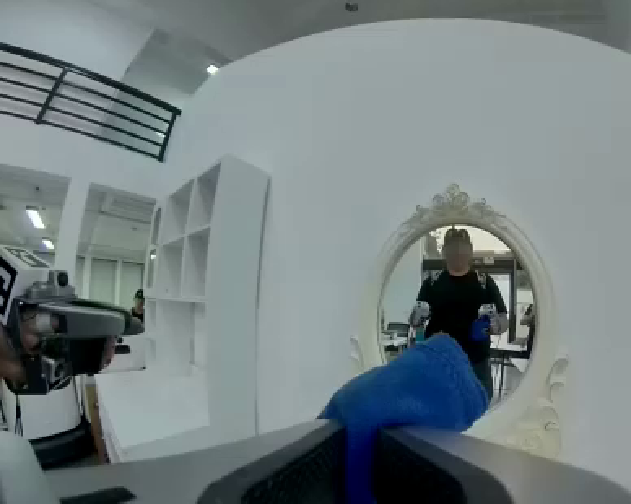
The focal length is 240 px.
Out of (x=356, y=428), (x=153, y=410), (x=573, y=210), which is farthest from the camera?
(x=153, y=410)

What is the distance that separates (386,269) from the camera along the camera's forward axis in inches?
28.75

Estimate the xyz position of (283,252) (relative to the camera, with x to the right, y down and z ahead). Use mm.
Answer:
(-141, 2, 1107)

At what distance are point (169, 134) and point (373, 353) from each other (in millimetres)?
3803

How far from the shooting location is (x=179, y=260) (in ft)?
5.04

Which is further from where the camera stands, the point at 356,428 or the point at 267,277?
the point at 267,277

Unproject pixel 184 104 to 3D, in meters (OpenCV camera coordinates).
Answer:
(-1.801, -2.047, 3.126)

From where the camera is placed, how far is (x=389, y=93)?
901 mm

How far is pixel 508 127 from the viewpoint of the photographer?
1.907ft

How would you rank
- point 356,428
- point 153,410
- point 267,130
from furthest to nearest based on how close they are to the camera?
point 267,130, point 153,410, point 356,428

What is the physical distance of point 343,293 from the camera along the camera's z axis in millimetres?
848

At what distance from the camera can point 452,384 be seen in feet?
0.28

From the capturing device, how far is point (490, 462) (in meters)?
0.05

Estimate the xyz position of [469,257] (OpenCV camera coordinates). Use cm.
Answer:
(42.9, 0.2, 61.4)

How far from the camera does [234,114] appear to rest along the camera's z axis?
183.3cm

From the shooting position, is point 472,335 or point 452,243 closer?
point 472,335

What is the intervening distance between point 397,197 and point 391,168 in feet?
0.38

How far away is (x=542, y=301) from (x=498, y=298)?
0.12 metres

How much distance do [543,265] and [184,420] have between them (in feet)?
4.61

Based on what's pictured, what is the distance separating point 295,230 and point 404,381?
1014mm

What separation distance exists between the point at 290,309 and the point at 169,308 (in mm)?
950

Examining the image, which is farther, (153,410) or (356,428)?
(153,410)

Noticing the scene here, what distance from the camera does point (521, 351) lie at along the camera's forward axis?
1.519 ft
